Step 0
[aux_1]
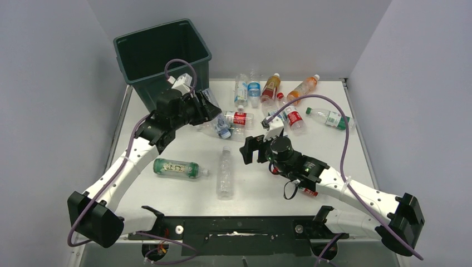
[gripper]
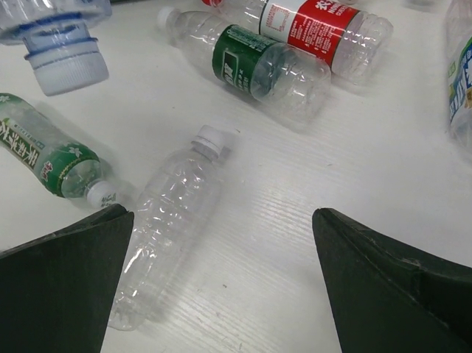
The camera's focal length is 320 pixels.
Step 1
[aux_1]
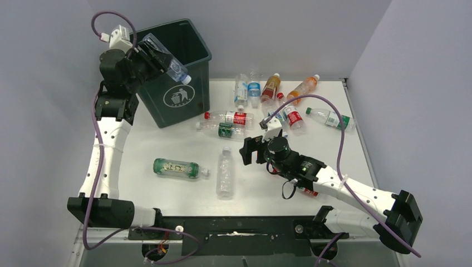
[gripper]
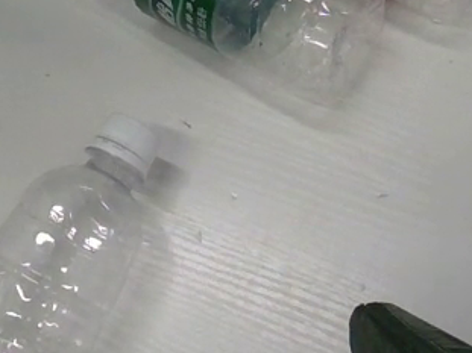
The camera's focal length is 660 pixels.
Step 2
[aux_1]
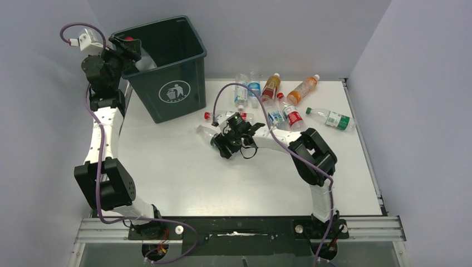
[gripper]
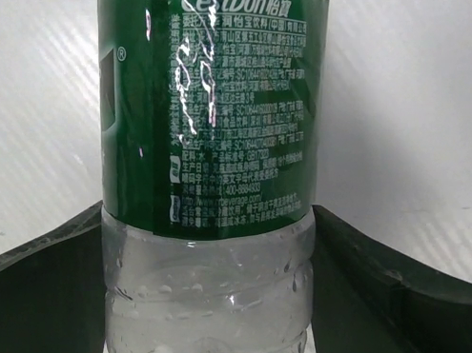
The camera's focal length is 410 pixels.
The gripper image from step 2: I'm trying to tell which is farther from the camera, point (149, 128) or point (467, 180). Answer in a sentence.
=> Point (467, 180) is deeper.
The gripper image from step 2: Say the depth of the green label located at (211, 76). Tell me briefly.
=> Depth: 0.083 meters.
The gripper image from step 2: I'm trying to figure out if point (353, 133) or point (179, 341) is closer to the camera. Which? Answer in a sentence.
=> It's point (179, 341).
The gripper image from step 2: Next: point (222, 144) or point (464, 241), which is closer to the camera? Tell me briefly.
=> Point (222, 144), it seems.
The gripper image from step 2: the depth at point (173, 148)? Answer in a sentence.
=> It's 0.086 meters away.
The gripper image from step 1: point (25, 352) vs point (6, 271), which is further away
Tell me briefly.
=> point (25, 352)
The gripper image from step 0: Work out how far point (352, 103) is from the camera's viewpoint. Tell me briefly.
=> Close to 0.348 meters.
